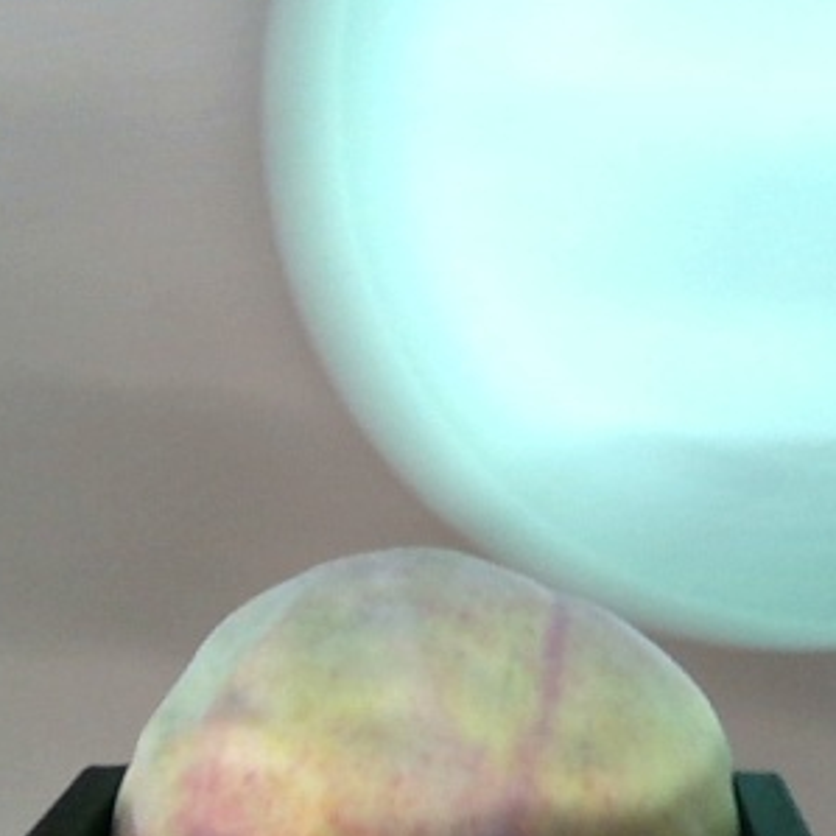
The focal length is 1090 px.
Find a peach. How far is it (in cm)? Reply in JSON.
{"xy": [429, 809], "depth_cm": 11.9}
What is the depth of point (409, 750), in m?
0.122
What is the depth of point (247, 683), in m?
0.129
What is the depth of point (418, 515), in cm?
27.9
